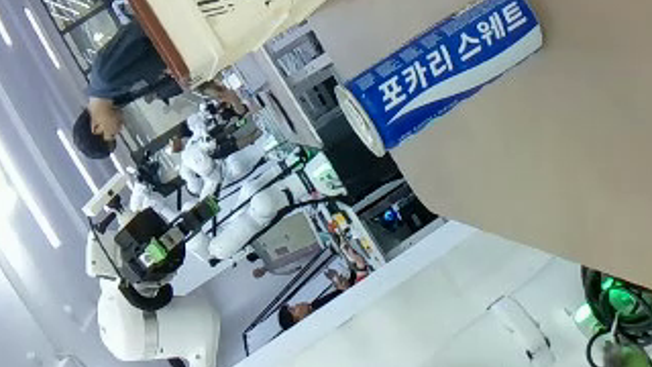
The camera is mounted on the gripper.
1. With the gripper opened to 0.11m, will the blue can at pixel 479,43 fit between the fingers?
yes
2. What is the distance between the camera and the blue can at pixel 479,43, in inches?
18.0in from the camera.
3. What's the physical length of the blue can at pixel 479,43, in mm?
It measures roughly 137mm.
